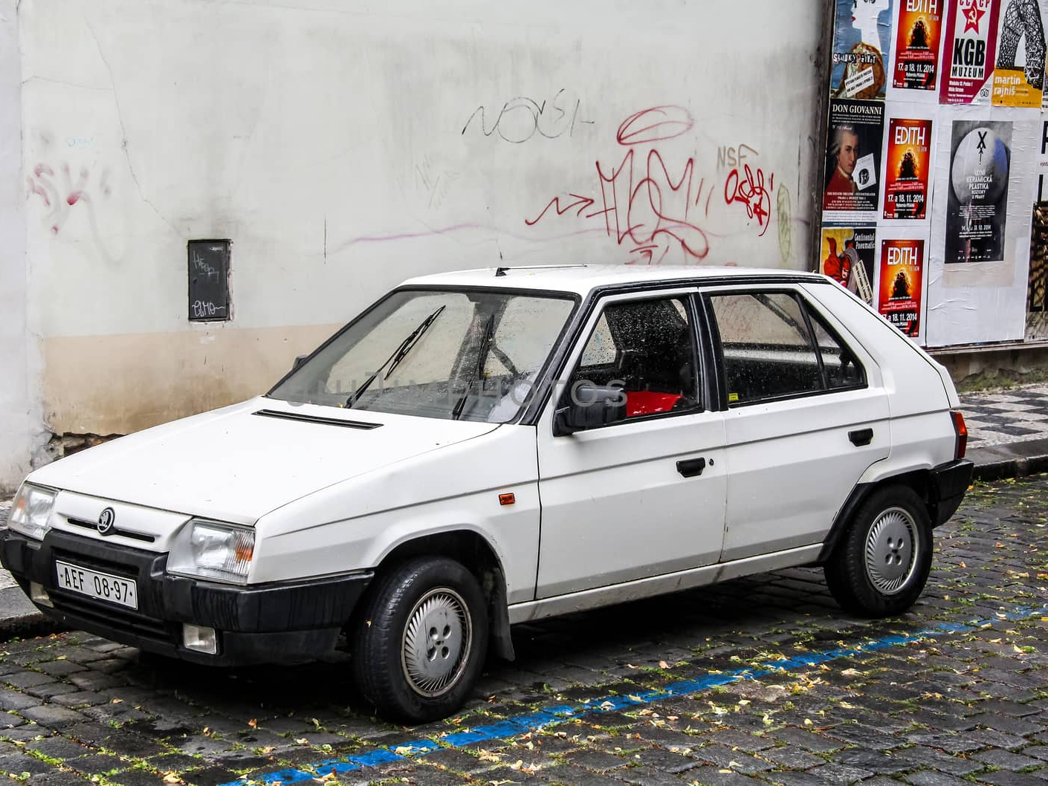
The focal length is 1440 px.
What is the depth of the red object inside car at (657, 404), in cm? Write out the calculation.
Endpoints: (626, 403), (682, 397)
Actual size ≈ 23.7 cm
Size in pixels = √((682 − 626)² + (403 − 397)²) = 56 px
Distance = focal length × actual size ÷ size in pixels = 1440 × 23.7 ÷ 56 = 609.4 cm
